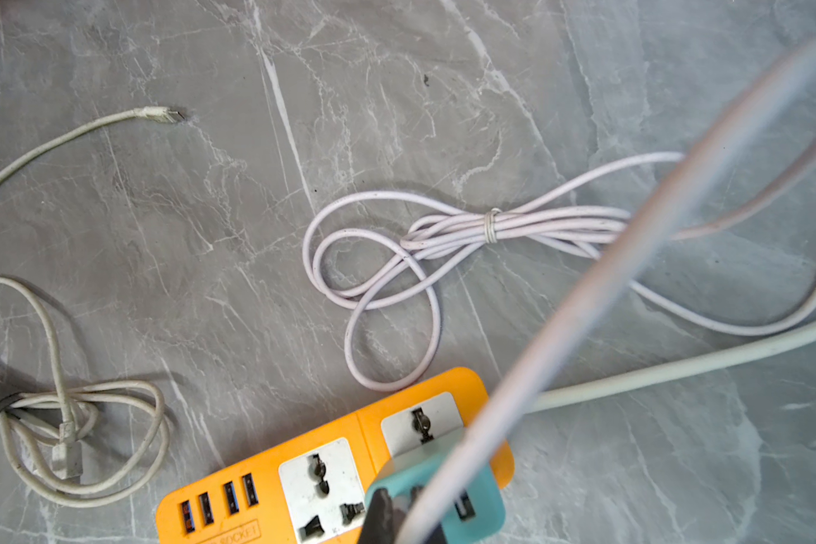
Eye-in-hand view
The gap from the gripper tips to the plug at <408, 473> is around 2.3 cm.
